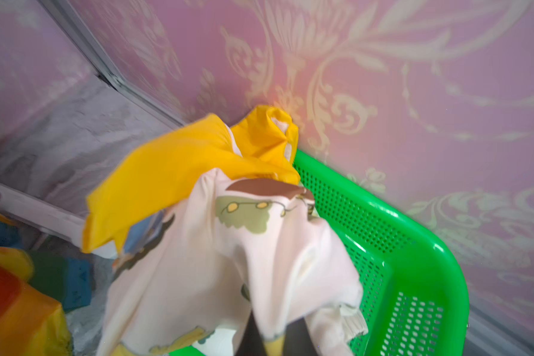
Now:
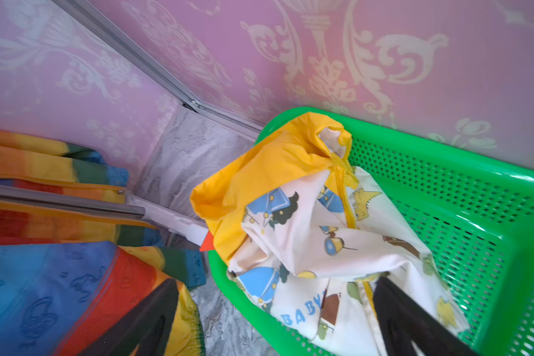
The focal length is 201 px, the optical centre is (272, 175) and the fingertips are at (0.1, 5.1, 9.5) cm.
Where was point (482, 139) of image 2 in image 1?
[378, 185]
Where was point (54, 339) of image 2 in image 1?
out of view
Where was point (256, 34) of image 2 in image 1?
[233, 45]
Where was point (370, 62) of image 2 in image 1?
[324, 108]
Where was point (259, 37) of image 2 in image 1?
[234, 49]
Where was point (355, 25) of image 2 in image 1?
[323, 77]
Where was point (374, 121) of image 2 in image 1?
[311, 154]
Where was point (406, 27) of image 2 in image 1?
[357, 93]
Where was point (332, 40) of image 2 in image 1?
[301, 80]
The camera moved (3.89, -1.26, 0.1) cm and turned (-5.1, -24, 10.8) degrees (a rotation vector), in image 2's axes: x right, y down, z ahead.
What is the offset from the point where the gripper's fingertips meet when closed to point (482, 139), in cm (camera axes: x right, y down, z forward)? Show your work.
In image 1: (378, 185)
Lens distortion: small
With the camera's turn undone = (378, 185) rotated by (5.1, 24, -10.8) degrees = (526, 128)
Parallax in x = 526 − 482 = 44 px
Pixels from centre = 526 − 272 = 254 px
Depth = (focal length × move right − pixels from centre × move ahead) / parallax = (201 × 3.89 − 254 × 0.1) / 44 = (781.89 − 25.4) / 44 = 756.49 / 44 = 17.2 cm
Right of the camera ≈ 17.9 cm
Down from the camera ≈ -2.8 cm
Offset = (right, down, depth) − fingertips = (17.9, -2.8, 17.2) − (0.1, 5.1, 9.5) = (17.8, -7.9, 7.7) cm
Between the fingers? no
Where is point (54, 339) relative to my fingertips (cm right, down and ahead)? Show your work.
In image 1: out of view, so can't triangulate
Depth ≈ 17.6 cm
Right of the camera ≈ -19.1 cm
Down from the camera ≈ 13.4 cm
Offset = (right, down, depth) − fingertips = (-19.1, 13.4, 17.6) − (0.1, 5.1, 9.5) = (-19.2, 8.3, 8.1) cm
Between the fingers? no
